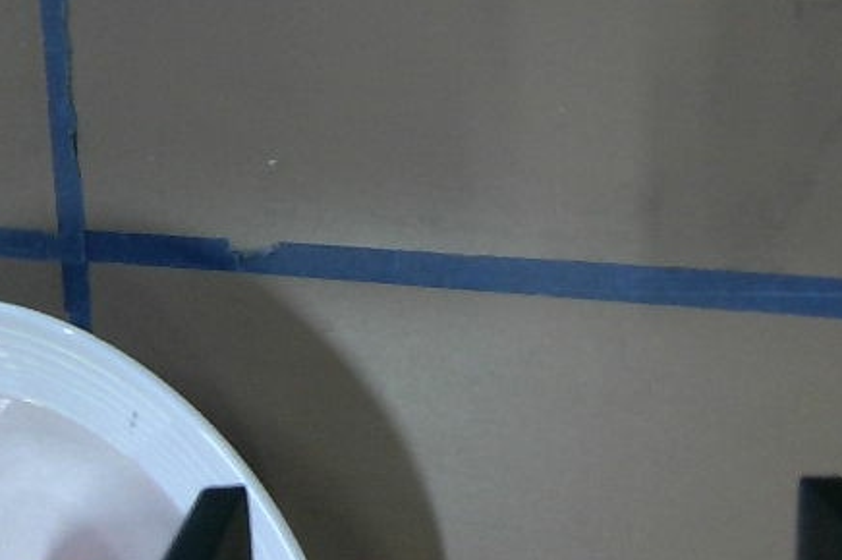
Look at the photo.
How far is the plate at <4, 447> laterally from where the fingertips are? left: 0.152m
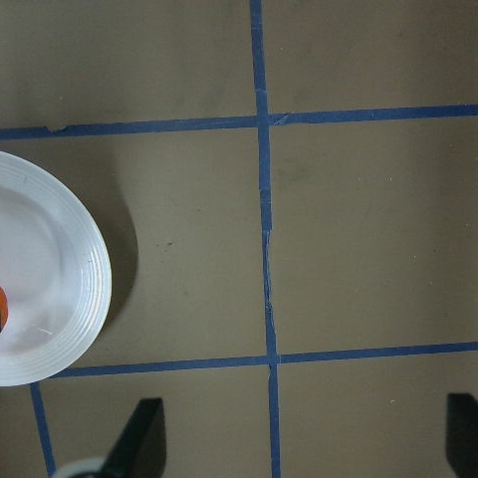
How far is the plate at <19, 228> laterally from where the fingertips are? left: 0.239m
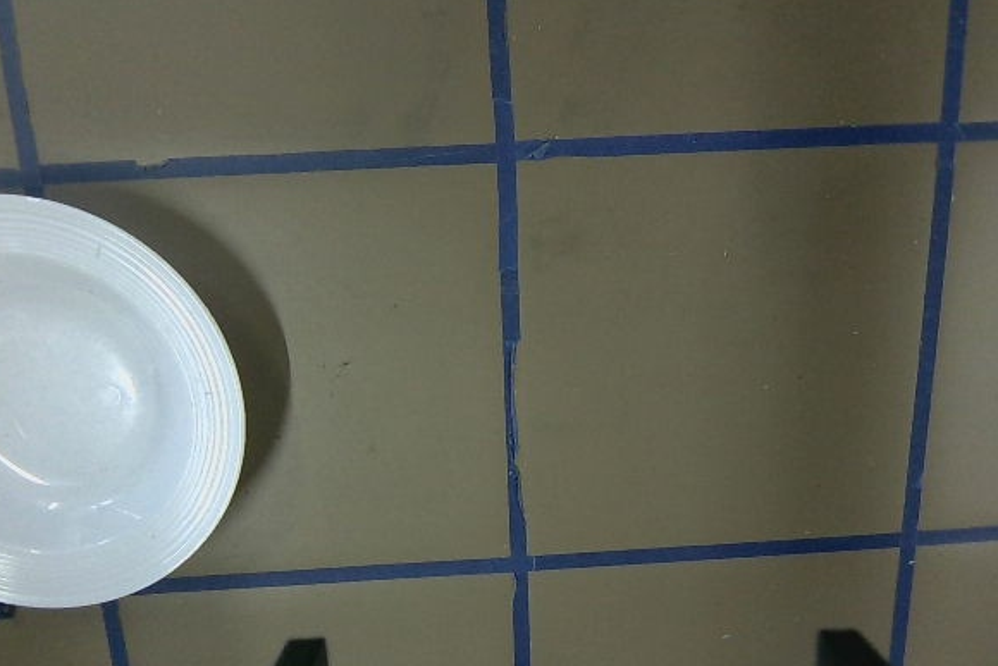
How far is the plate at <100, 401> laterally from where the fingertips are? left: 0.234m
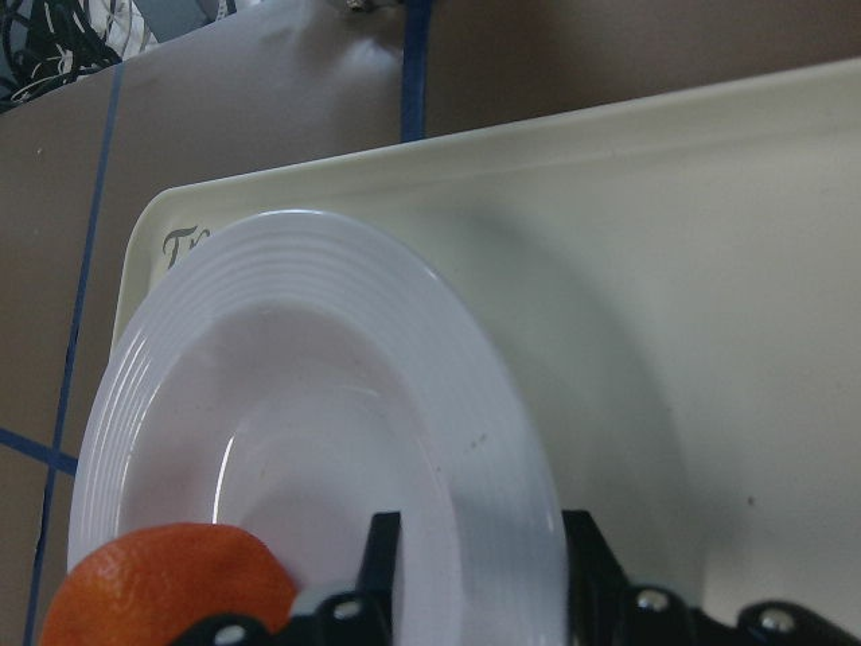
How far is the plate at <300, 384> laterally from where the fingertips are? left: 0.059m
